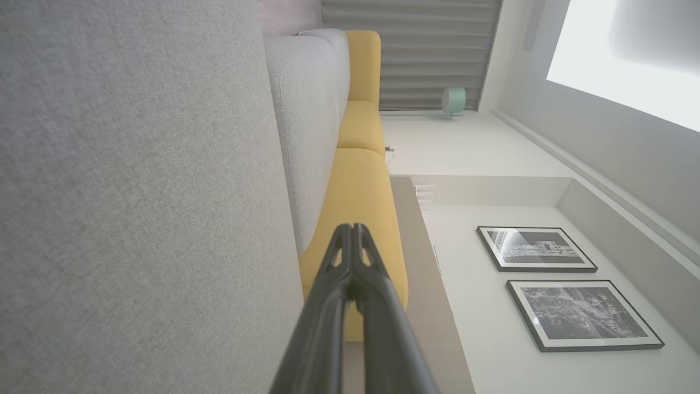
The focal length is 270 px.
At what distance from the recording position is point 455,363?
917 mm

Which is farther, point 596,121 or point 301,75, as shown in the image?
point 596,121

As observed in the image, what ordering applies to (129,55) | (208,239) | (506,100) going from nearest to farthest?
1. (129,55)
2. (208,239)
3. (506,100)

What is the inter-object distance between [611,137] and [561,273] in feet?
4.222

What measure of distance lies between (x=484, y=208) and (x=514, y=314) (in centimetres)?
102.9

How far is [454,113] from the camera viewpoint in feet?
10.569

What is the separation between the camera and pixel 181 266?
0.186 metres

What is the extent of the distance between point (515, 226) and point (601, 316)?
81.1cm

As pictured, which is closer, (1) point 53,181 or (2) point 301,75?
(1) point 53,181

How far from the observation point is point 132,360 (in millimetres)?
149

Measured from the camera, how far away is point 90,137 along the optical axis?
0.400 feet

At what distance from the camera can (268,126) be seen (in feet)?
1.204

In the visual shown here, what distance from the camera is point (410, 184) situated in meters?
1.989

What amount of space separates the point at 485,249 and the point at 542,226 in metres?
0.609

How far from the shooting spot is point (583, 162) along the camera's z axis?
223.1 centimetres

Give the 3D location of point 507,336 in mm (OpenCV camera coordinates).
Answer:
(760, 622, 1269)

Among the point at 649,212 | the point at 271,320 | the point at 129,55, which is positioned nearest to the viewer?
the point at 129,55

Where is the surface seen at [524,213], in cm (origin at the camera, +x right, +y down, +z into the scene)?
(141.2, 3.8, 214.3)

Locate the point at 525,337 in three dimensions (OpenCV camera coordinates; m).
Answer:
(0.851, 0.628, 1.264)

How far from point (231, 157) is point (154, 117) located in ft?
0.305

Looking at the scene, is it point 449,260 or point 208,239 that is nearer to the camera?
point 208,239

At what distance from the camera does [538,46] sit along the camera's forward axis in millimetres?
2820

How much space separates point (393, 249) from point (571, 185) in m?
1.946
